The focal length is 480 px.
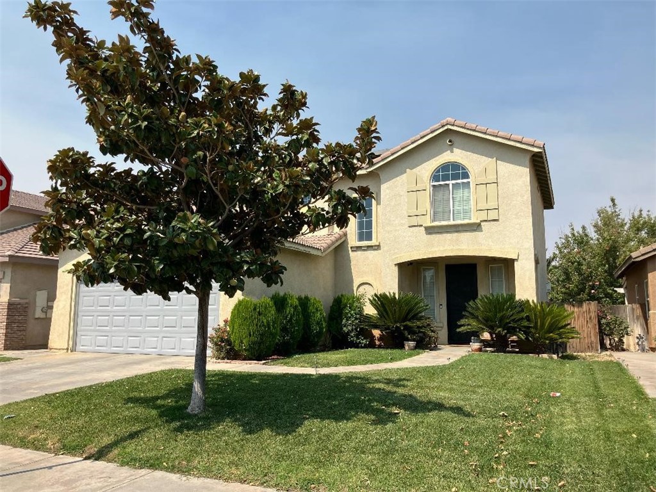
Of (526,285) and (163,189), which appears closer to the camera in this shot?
(163,189)

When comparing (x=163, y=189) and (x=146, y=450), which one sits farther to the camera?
(x=163, y=189)

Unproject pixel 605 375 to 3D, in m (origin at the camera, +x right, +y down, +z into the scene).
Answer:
(5.80, 2.70, 9.93)

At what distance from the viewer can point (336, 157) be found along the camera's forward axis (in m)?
6.49

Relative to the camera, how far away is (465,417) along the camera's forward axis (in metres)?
6.14

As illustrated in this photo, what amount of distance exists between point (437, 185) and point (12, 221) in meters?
17.0

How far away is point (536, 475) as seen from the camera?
4.34m

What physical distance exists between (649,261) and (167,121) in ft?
53.4

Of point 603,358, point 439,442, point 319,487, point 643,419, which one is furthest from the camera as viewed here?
point 603,358

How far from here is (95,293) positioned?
15.0 meters

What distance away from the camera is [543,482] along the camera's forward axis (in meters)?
4.21

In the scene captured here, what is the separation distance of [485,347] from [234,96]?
10714 mm

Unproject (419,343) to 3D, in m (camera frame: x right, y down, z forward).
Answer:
(2.82, 3.02, 14.69)

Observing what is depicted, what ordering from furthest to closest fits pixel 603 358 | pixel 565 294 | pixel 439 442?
1. pixel 565 294
2. pixel 603 358
3. pixel 439 442

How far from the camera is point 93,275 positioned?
556cm

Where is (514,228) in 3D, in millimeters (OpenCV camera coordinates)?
(5743, -544, 14672)

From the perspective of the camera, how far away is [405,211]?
1620 centimetres

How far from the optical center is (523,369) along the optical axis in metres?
10.1

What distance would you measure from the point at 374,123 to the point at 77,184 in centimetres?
409

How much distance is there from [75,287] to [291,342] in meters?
7.41

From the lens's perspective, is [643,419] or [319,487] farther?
[643,419]

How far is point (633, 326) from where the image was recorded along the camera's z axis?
16.6 m

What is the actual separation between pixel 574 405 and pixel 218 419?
5158 millimetres
